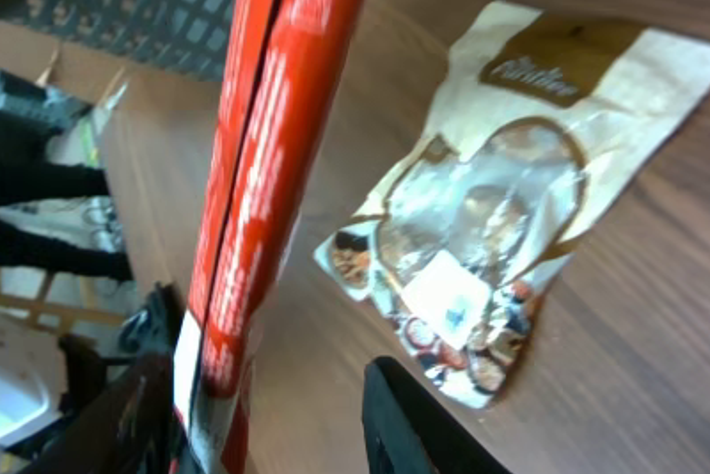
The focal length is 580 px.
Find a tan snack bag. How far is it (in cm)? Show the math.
Location: (568, 93)
Edges: (397, 328), (614, 21)
Span in the image = √((614 - 397)² + (328 - 21)²) = 376 px
Actual span ≈ 21.7 cm
Distance = focal length × actual span / span in the image = 580 × 21.7 / 376 = 33.5 cm
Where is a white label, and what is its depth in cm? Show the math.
Location: (446, 295)
Edges: (420, 272), (477, 323)
Span in the image = √((477 - 420)² + (323 - 272)²) = 76 px
Actual span ≈ 4.4 cm
Distance = focal length × actual span / span in the image = 580 × 4.4 / 76 = 33.6 cm
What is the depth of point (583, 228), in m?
0.307
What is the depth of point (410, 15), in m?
0.460
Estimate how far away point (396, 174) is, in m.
0.401
